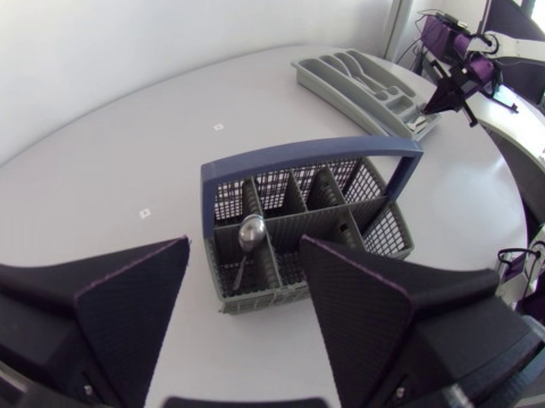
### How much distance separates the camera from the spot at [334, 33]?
approximately 87.9 centimetres

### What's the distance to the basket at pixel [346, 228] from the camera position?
approximately 30.2 centimetres

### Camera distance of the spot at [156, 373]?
approximately 25.5 centimetres

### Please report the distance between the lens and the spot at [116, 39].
approximately 42.8 centimetres

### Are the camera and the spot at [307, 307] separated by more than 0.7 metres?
no

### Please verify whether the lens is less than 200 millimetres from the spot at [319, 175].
no

